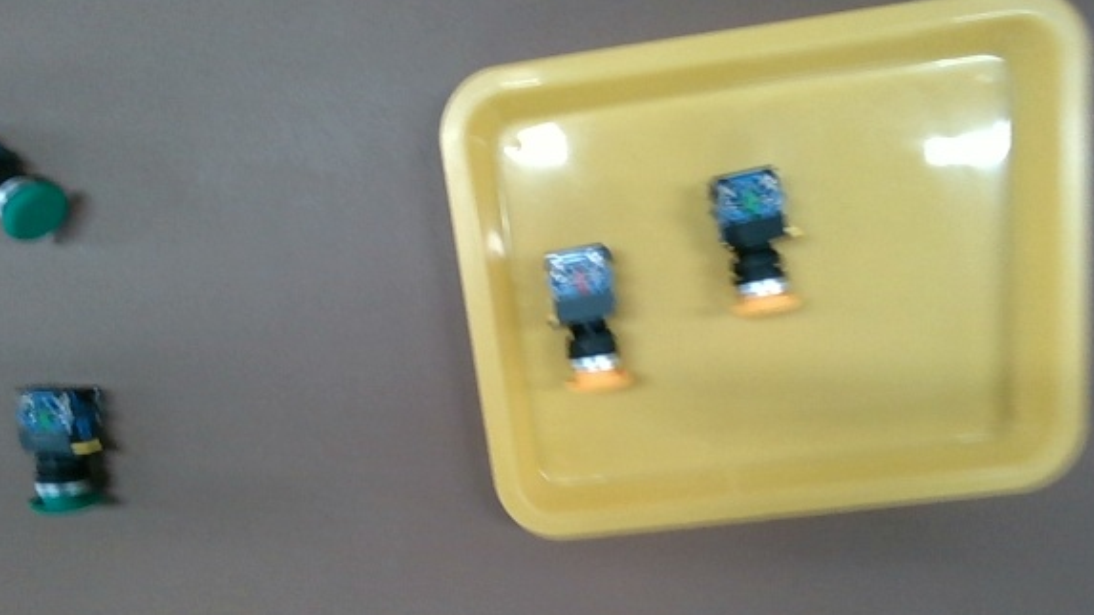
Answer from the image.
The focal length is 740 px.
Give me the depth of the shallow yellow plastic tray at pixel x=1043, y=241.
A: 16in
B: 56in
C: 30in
A
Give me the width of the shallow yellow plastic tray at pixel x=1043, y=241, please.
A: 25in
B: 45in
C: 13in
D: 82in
C
